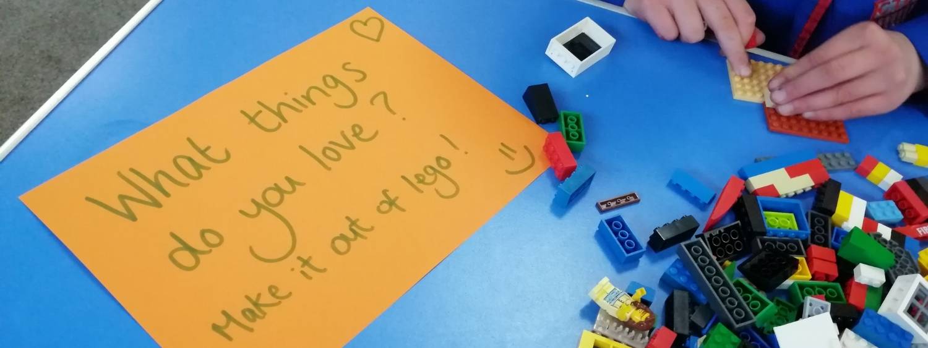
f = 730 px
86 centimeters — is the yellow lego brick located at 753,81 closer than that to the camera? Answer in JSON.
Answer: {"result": true}
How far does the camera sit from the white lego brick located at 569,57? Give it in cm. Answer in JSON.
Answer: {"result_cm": 52.3}
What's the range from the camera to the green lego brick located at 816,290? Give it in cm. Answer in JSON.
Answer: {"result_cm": 44.1}
